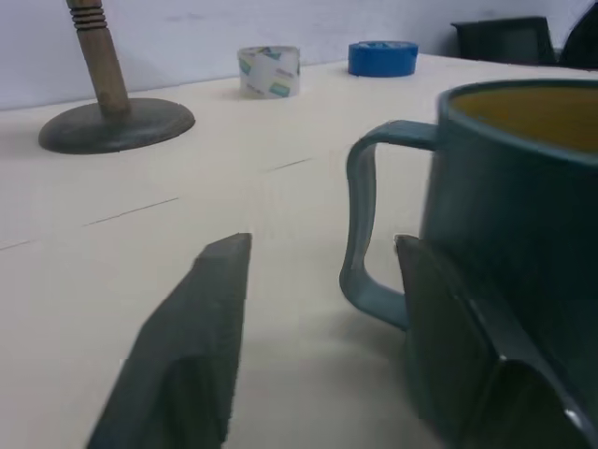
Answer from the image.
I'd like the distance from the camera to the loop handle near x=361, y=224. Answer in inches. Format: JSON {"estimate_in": 5.2}
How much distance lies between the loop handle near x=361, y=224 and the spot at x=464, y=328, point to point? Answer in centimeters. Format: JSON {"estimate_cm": 6.9}
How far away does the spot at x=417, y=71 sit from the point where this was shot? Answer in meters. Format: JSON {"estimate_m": 0.640}
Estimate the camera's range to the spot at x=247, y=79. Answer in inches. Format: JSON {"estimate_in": 19.0}
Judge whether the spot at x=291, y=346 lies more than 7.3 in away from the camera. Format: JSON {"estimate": false}
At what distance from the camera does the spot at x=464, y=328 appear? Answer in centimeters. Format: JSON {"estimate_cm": 6.5}
